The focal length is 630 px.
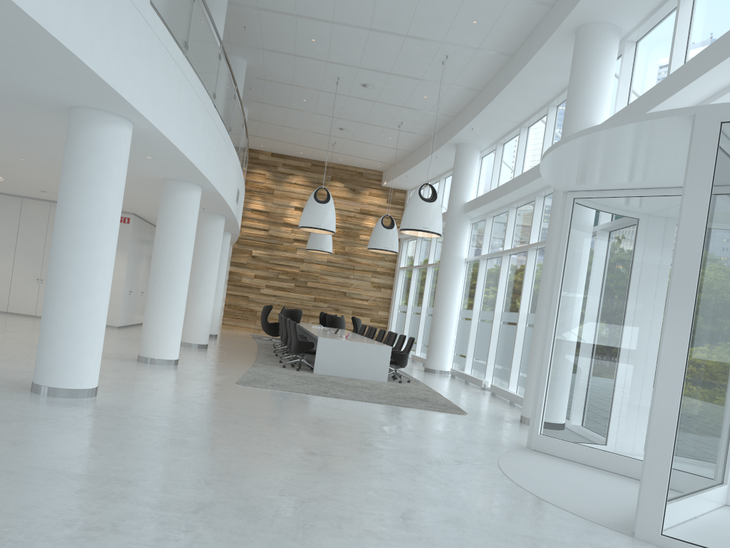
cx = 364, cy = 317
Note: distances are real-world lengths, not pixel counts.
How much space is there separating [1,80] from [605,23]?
814 centimetres

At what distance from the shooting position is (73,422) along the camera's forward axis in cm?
573

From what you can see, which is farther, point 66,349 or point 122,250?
point 122,250

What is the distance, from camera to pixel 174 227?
10.5m

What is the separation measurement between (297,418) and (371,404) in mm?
2221

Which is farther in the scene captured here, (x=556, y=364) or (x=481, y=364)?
(x=481, y=364)

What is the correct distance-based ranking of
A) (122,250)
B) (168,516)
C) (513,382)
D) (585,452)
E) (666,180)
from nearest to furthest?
(168,516) → (666,180) → (585,452) → (513,382) → (122,250)

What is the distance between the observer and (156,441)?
5478 millimetres

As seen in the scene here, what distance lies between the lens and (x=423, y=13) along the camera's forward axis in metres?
11.1

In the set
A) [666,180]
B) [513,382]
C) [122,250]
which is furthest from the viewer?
[122,250]

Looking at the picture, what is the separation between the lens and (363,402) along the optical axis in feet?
31.6

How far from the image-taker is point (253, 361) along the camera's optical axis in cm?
1331

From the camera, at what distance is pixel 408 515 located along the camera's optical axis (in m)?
4.41

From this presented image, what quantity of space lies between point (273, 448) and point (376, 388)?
227 inches

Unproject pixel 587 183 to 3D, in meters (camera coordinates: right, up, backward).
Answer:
(2.49, 1.50, -7.06)

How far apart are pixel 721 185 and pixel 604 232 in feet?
9.07

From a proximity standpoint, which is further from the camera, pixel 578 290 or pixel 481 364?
pixel 481 364

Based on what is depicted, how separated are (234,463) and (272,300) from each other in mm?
18579

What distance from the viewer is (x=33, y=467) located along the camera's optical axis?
14.1 ft

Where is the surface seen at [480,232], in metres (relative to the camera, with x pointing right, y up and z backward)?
(3.10, 2.29, -16.90)

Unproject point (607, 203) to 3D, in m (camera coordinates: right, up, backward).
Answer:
(2.78, 1.30, -7.23)

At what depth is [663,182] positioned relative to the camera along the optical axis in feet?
21.5

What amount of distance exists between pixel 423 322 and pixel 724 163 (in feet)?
53.8
